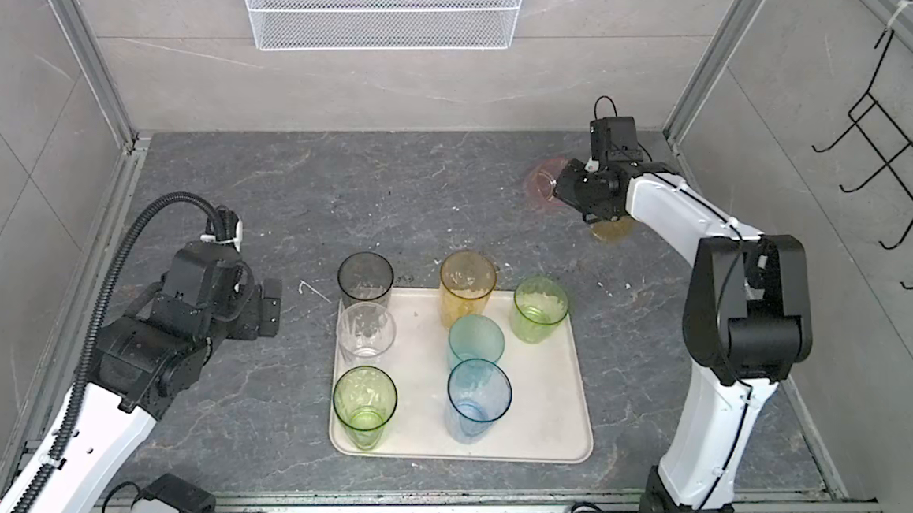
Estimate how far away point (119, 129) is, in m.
1.230
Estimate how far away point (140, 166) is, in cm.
119.5
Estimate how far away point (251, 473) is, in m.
0.808
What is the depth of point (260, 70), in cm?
114.9
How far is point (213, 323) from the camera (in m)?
0.573
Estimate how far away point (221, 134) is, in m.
1.248
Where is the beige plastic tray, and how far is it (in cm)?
(461, 392), 74.0 cm
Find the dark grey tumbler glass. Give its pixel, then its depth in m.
(359, 272), 0.859 m
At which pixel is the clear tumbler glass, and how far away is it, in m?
(366, 329), 0.874 m
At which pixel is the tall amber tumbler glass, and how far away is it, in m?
(464, 292), 0.830 m
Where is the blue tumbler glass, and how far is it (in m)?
(475, 399), 0.857 m
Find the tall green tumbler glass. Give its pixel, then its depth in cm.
(364, 406), 84.7 cm
